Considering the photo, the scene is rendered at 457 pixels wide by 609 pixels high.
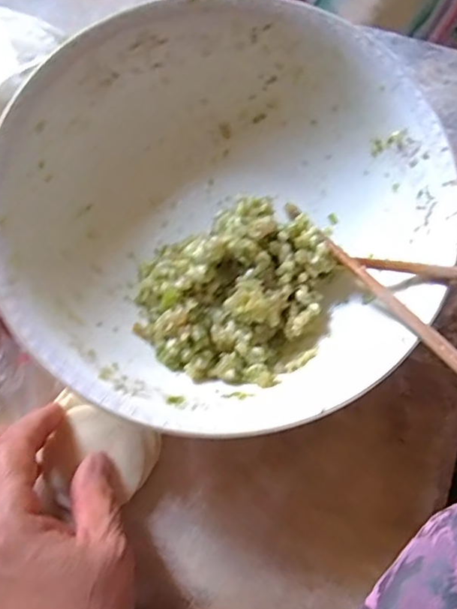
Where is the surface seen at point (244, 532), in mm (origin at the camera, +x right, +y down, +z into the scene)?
(8, 120, 282)

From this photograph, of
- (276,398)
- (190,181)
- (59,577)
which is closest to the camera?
(59,577)

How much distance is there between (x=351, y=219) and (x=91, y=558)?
8.61 inches

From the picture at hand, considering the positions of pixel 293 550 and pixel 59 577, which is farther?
pixel 293 550

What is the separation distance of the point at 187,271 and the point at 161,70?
0.381 feet

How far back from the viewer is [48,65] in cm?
29.6

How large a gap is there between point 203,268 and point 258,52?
0.126 meters

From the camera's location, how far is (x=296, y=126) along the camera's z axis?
1.082ft

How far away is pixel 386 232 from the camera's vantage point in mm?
294

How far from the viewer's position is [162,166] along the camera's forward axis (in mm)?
342

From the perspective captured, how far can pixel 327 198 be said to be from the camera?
0.325 metres

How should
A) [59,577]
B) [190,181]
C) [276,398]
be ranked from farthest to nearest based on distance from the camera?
[190,181] → [276,398] → [59,577]

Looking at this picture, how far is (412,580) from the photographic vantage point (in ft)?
0.567

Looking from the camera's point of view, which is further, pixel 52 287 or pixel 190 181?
pixel 190 181

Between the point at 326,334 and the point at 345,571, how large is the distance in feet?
0.408

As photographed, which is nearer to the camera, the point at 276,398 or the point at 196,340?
the point at 276,398

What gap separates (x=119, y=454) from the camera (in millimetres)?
287

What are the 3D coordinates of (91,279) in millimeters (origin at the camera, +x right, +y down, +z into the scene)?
(-72, -12, 308)

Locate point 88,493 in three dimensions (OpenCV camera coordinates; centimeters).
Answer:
(-6.4, 8.8, 25.6)

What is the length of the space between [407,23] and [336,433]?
395 millimetres

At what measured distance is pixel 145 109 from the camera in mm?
327

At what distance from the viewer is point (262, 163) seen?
1.118 feet

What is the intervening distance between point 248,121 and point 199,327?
0.133 m
